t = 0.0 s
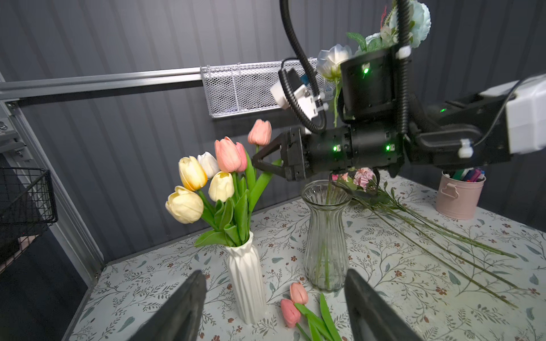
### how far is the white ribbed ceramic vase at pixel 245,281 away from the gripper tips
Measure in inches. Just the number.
11

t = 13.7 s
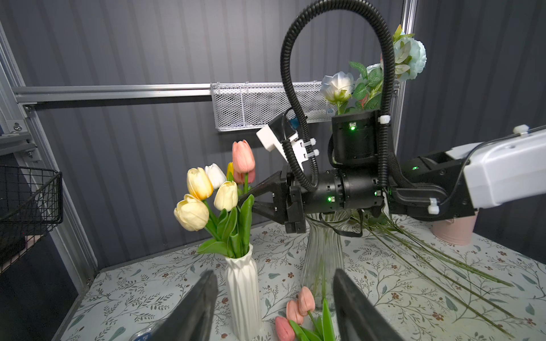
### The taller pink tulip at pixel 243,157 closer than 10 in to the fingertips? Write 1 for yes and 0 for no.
1

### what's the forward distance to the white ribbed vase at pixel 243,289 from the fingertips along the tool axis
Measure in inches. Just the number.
6

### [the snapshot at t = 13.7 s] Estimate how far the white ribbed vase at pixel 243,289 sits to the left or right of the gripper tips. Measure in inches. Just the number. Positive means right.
-2

